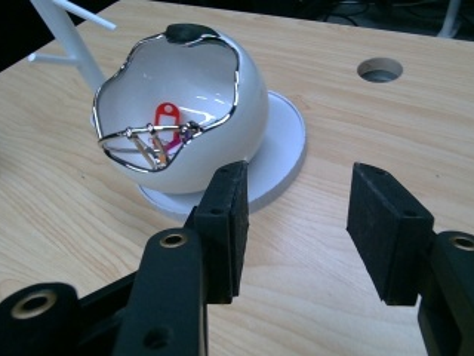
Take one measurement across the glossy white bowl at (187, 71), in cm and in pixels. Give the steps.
True size: about 12.5 cm
Edges: (108, 156), (253, 62)
Size in pixels = sqrt((253 - 108)^2 + (156 - 62)^2) = 173 px
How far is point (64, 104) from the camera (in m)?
0.420
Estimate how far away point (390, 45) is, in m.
0.392
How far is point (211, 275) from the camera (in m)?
0.078
